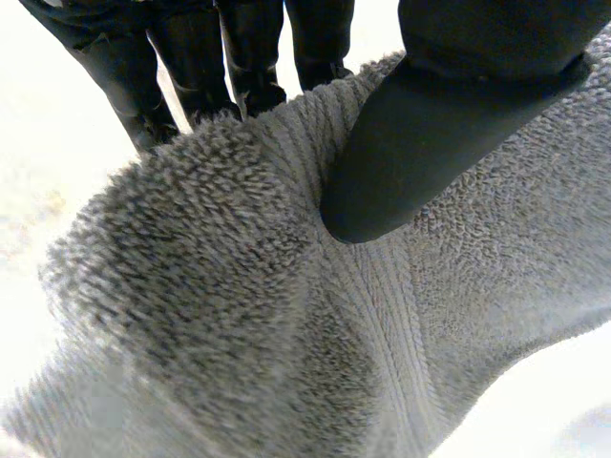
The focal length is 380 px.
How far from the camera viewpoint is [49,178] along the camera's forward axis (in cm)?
62.6

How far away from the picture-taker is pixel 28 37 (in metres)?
0.607

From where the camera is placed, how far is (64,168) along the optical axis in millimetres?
634

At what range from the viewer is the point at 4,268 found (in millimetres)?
605

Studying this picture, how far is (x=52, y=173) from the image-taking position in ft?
2.059

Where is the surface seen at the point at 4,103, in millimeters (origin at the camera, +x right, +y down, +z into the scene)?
(-484, -207, 596)

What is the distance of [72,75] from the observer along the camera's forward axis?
63.4cm

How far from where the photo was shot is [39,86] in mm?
616

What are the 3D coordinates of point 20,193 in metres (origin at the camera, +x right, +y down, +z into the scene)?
(-0.470, -0.064, 0.610)

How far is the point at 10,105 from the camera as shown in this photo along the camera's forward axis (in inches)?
23.62

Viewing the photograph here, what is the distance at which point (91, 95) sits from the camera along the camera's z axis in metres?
0.648
